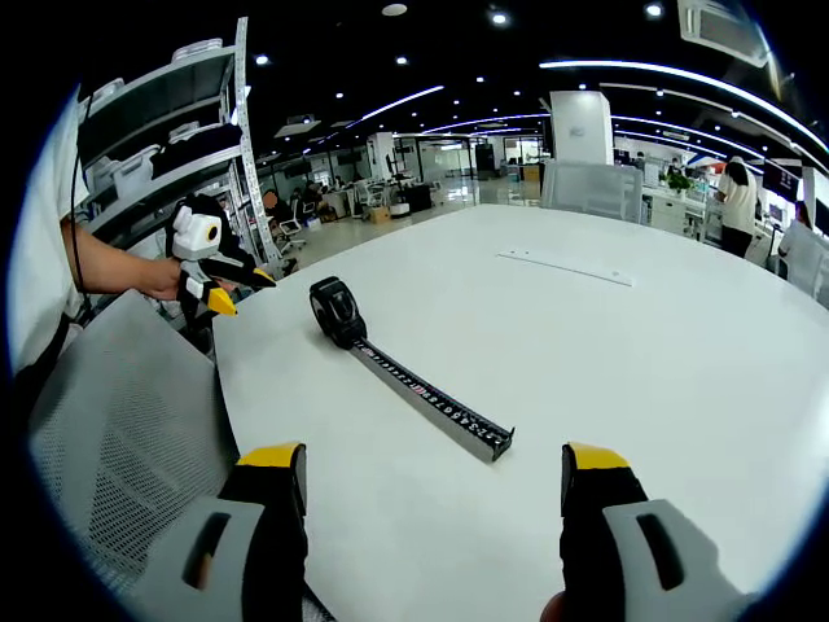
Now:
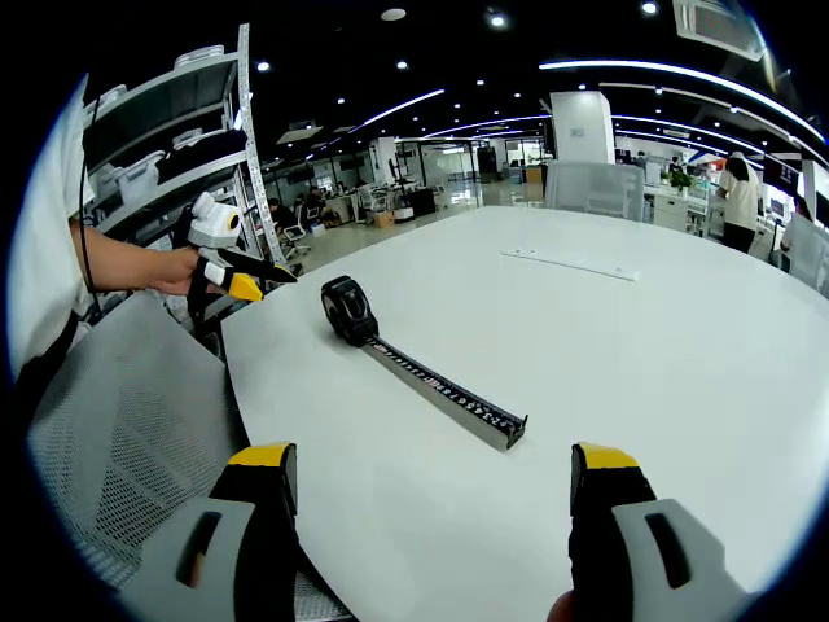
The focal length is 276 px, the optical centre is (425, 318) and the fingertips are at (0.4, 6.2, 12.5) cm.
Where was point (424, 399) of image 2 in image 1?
[410, 406]
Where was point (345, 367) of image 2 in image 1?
[332, 370]
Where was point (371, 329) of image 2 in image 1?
[358, 332]
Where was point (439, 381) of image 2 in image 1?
[426, 388]
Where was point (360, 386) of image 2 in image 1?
[347, 390]
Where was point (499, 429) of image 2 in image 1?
[485, 441]
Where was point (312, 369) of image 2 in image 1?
[300, 371]
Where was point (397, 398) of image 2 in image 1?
[383, 404]
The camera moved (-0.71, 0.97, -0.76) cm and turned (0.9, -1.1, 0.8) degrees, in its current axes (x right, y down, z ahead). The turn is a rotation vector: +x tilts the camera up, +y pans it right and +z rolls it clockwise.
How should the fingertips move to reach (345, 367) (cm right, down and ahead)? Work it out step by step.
Match in image 1: (332, 370)
Lens distortion: small
With the camera's turn undone = (332, 370) rotated by (-0.9, 1.1, -0.8) degrees = (338, 375)
Parallax in y = 375 − 367 = 8 px, too small to triangulate
Depth by eye ≈ 32.8 cm
Right of the camera ≈ -9.9 cm
Down from the camera ≈ 6.0 cm
Offset = (right, down, depth) − fingertips = (-9.9, 6.0, 32.8) − (0.4, 6.2, 12.5) = (-10.3, -0.2, 20.3) cm
Between the fingers? no
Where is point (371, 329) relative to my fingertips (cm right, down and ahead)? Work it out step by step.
Match in image 1: (358, 332)
Lens distortion: small
With the camera's turn undone = (358, 332) rotated by (-0.9, 1.1, -0.8) degrees = (364, 337)
Parallax in y = 337 − 329 = 8 px, too small to triangulate
Depth by eye ≈ 35.7 cm
Right of the camera = (x − centre x) × depth / focal length = (371 − 425) × 35.7 / 276 = -7.0 cm
Down from the camera = (y − centre y) × depth / focal length = (329 − 318) × 35.7 / 276 = 1.4 cm
Offset = (right, down, depth) − fingertips = (-7.0, 1.4, 35.7) − (0.4, 6.2, 12.5) = (-7.4, -4.8, 23.2) cm
Between the fingers? no
